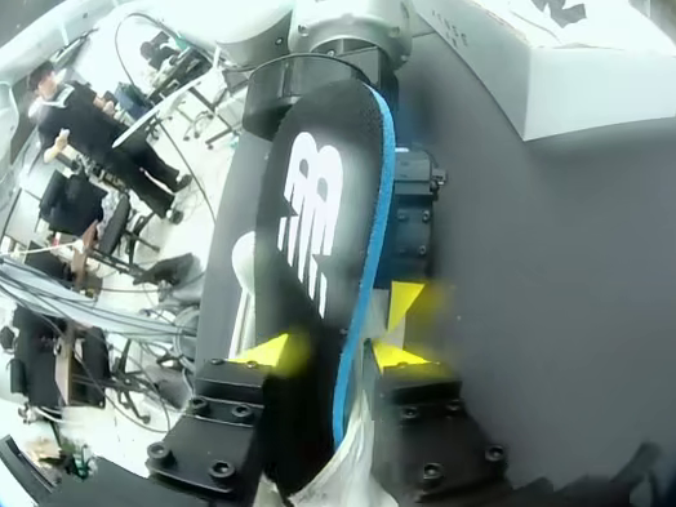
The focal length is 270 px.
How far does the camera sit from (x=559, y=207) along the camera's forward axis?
0.160 m

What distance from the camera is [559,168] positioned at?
16.7cm

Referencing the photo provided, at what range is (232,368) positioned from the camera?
80 millimetres

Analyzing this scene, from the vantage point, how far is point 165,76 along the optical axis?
4.310ft

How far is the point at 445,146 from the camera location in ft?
0.735

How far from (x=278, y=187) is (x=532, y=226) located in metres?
0.184

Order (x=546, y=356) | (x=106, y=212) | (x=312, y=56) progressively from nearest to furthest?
(x=312, y=56), (x=546, y=356), (x=106, y=212)

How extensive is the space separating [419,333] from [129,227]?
2745mm

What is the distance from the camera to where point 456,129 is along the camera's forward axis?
0.736ft

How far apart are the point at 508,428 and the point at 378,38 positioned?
27.8 centimetres

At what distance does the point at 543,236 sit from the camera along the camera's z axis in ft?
0.529

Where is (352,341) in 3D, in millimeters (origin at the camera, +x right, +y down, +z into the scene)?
(4, 26, 78)

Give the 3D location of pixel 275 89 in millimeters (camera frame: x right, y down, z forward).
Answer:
(-28, -72, 103)

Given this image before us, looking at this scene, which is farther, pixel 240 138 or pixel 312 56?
pixel 240 138

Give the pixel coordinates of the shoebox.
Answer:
(547, 43)

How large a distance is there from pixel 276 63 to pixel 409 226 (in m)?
0.115

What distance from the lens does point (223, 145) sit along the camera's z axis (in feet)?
6.412

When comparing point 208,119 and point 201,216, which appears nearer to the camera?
point 201,216
